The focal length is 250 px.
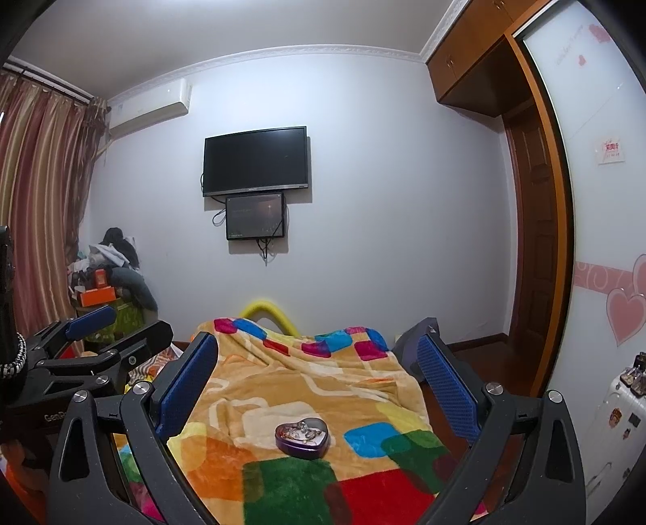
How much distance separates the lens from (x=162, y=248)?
1.631 metres

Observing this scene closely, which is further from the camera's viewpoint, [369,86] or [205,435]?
[369,86]

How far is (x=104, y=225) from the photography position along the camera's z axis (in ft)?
5.236

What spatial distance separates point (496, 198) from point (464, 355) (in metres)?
1.309

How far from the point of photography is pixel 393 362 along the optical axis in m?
0.810

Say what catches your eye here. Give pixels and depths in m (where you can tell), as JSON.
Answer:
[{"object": "TV", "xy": [255, 161], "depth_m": 1.503}, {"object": "orange box", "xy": [97, 297]}]

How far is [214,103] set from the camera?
1511 millimetres

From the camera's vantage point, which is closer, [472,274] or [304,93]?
[304,93]

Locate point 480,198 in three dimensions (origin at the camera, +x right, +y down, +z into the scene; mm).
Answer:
(1307, -537, 1594)

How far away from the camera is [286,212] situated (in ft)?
5.279

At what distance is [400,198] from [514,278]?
48.73 inches

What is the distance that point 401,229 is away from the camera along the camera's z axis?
1621 millimetres

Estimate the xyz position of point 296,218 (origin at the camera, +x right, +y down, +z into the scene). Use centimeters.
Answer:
(-11.8, -32.0, 161.6)

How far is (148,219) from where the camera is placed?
1.605m

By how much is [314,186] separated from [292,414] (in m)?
1.402

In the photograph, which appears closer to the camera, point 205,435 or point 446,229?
point 205,435

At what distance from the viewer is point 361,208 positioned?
1.607 meters

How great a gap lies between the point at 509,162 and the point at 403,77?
1.139 meters
